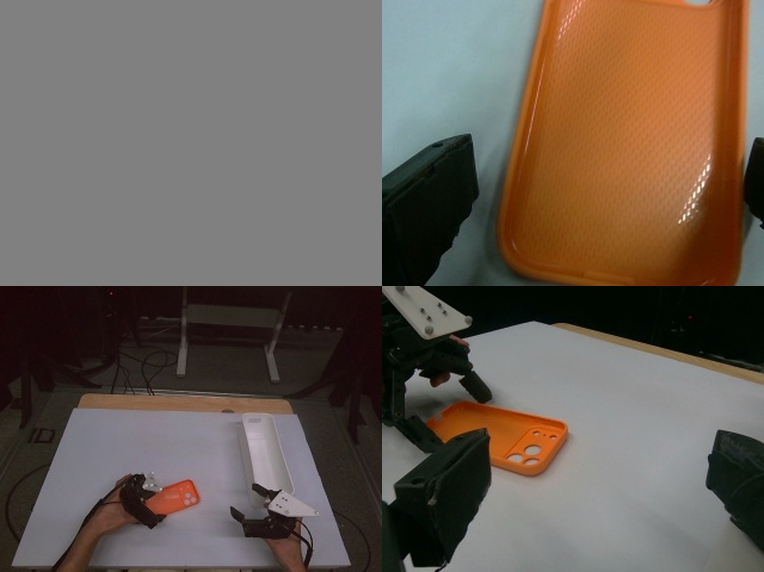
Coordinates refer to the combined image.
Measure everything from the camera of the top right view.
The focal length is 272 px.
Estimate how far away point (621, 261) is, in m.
0.09
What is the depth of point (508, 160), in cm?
9.8
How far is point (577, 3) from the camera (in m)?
0.11
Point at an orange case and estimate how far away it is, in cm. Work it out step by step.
Position in the image: (632, 141)
Edges: (515, 132), (744, 137)
Span in the image = √((744 - 515)² + (137 - 132)²) = 229 px
True span ≈ 8.0 cm
Distance = focal length × true span / span in the image = 272 × 8.0 / 229 = 9.5 cm
